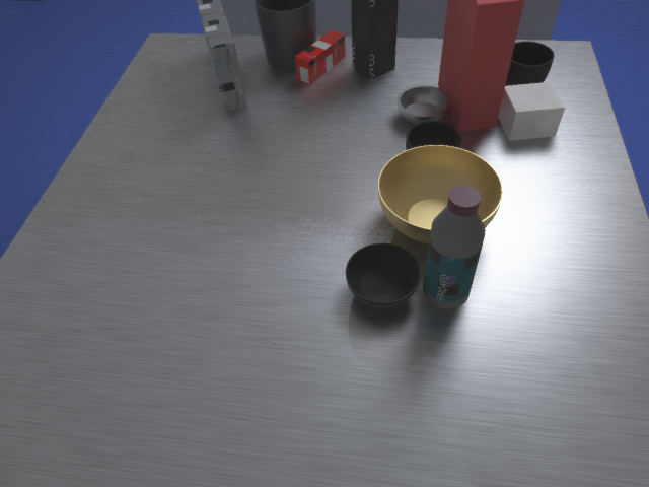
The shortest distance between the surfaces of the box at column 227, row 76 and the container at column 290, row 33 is 54 mm.
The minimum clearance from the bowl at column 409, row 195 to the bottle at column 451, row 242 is 10 mm.
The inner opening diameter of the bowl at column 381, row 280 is 83 mm.
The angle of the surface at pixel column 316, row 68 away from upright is 0 deg.
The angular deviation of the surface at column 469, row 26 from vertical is 0 deg.
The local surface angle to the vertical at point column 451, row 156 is 9 deg.
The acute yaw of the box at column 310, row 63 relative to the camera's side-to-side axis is 53 deg.
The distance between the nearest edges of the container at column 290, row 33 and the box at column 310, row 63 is 6 mm.
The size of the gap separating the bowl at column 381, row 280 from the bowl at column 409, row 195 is 17 mm.
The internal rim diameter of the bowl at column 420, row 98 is 71 mm.
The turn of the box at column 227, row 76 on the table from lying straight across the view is 74 deg.
